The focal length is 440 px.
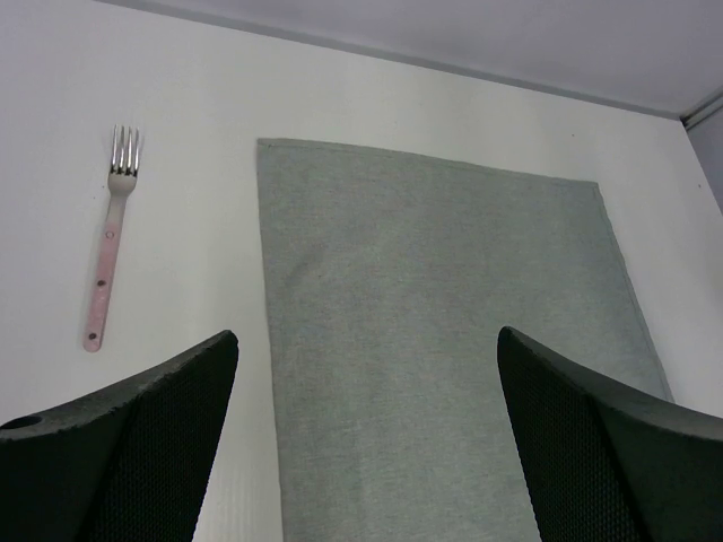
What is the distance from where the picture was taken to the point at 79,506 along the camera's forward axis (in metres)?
0.069

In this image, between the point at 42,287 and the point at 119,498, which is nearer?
the point at 119,498

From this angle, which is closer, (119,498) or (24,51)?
(119,498)

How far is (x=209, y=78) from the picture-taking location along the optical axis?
49.9cm

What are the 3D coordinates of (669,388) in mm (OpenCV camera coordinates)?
(389, 149, 564)

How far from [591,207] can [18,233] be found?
2.235 feet

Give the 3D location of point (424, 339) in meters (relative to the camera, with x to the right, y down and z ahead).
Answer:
(0.060, 0.070, 0.470)

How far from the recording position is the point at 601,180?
0.670m

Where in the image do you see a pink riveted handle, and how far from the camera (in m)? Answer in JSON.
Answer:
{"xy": [109, 237], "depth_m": 0.397}

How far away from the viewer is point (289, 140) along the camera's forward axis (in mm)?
505

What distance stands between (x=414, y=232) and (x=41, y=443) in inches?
18.55

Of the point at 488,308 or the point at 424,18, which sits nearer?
the point at 488,308

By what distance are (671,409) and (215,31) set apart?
1.957 ft

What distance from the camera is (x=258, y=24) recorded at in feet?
1.843

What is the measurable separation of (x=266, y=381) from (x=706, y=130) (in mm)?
903

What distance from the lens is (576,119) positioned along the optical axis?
2.314 feet

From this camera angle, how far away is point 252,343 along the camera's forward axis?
41.1cm

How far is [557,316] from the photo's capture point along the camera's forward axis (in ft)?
1.786
